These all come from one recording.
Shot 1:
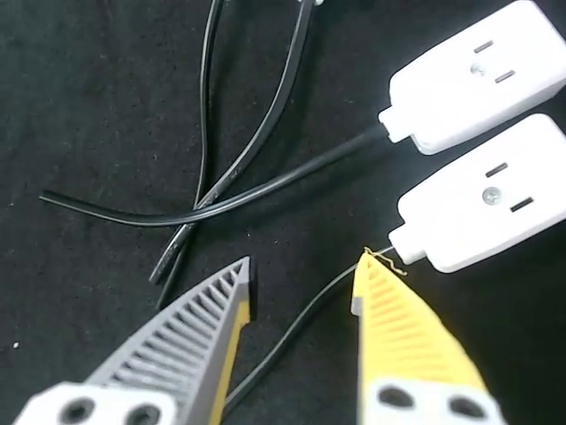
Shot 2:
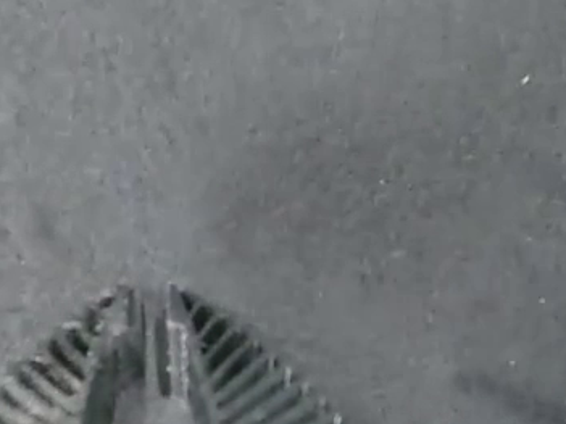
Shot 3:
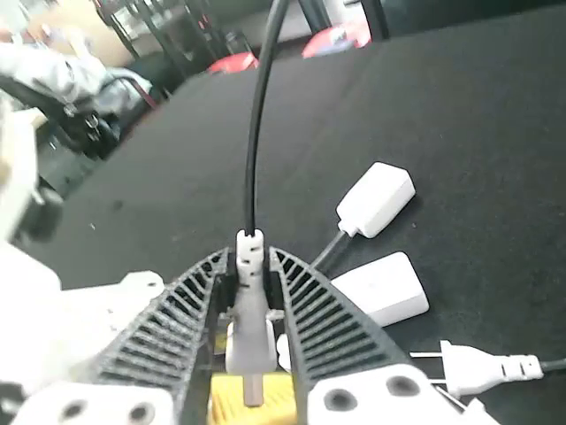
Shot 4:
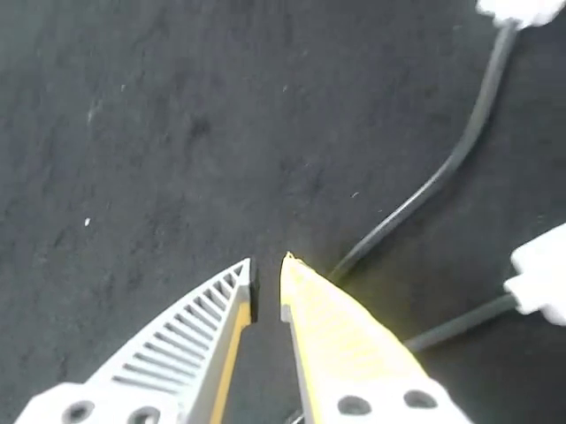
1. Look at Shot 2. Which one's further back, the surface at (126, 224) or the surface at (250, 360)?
The surface at (126, 224).
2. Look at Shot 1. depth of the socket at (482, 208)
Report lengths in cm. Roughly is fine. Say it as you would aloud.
Twelve centimetres.
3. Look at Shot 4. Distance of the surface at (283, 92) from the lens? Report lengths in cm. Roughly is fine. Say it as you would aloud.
Eighteen centimetres.
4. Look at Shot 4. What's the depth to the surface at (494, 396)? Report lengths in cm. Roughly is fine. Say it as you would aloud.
Fourteen centimetres.
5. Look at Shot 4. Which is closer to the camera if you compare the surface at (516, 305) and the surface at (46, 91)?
The surface at (516, 305).
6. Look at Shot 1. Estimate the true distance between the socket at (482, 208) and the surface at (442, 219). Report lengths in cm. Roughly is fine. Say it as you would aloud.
One centimetre.
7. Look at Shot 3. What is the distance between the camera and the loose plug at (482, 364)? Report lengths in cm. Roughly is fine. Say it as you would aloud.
Seventeen centimetres.
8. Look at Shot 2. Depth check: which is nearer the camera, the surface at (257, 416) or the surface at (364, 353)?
The surface at (257, 416).
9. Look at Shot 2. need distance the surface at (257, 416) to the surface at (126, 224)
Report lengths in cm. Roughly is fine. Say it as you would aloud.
Six centimetres.
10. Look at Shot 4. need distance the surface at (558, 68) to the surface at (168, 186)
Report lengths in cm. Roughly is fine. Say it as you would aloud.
Sixteen centimetres.
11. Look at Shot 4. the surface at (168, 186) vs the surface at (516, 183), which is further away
The surface at (168, 186).
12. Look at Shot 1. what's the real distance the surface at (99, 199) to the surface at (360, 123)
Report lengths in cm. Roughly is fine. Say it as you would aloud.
Twelve centimetres.
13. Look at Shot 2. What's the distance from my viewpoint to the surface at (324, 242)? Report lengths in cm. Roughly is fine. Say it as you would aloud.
Fifteen centimetres.
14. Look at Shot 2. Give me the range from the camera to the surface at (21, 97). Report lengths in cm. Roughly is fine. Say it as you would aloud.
Fourteen centimetres.
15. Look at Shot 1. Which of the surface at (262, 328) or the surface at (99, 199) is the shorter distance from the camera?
The surface at (262, 328).
